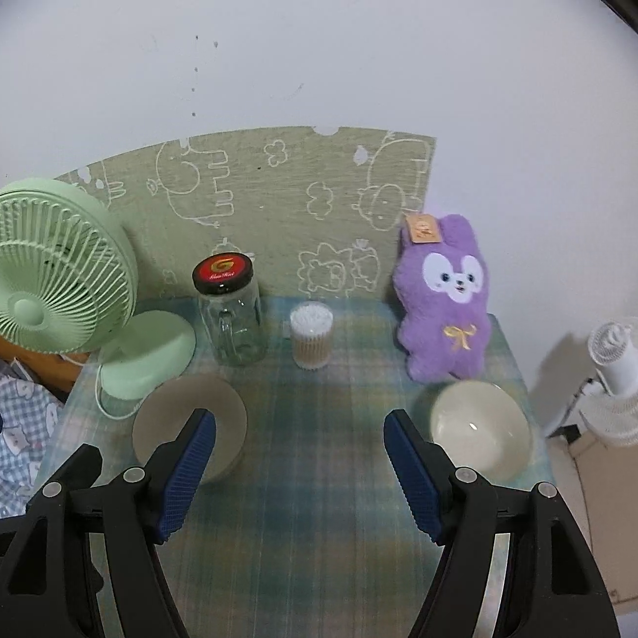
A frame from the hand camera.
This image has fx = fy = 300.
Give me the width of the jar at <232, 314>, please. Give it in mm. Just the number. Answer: 72
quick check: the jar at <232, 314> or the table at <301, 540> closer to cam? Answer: table
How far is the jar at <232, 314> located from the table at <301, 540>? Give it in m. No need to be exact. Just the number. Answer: 0.25
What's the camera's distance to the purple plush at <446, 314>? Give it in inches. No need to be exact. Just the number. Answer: 13
